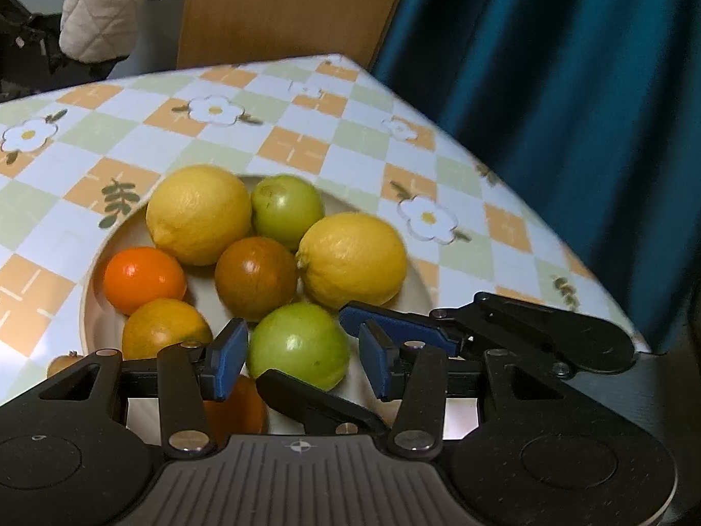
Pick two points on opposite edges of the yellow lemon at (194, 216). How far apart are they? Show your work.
Real span ~ 5.7 cm
Opposite edges: (160, 248), (237, 177)
Apparent span = sqrt((237 - 160)**2 + (248 - 177)**2) = 105 px
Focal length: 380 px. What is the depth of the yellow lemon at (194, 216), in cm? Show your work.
Distance from the camera = focal length * real span / apparent span = 380 * 5.7 / 105 = 20.6 cm
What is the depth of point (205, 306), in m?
0.209
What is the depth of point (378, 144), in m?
0.376
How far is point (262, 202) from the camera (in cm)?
22.3
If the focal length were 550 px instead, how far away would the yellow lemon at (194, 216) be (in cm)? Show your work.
Distance from the camera = focal length * real span / apparent span = 550 * 5.7 / 105 = 29.9 cm
